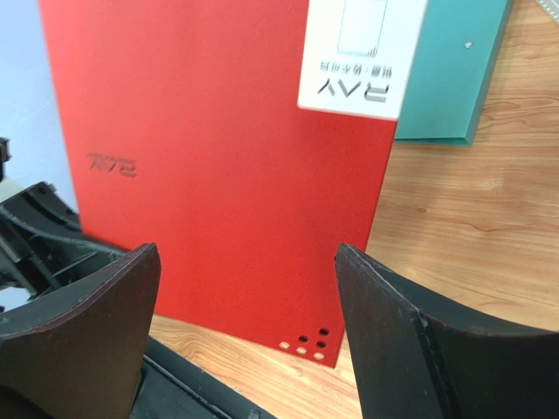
After turning this image a quarter turn counterclockwise, is the red folder at (227,175) above or below the teal folder at (463,31)?
Below.

Suppose a toss meant for the teal folder at (463,31) hit the red folder at (227,175) instead. Did it go wide to the right or left of the target, as seen by the camera?
Left.

Towing the teal folder at (463,31) and the red folder at (227,175) away from the lens together, is the teal folder at (463,31) the trailing one?
No.

Sliding a ruler held flat across the picture from its bottom edge upward, which of the red folder at (227,175) or the teal folder at (463,31) does the ruler reach first?
The red folder.

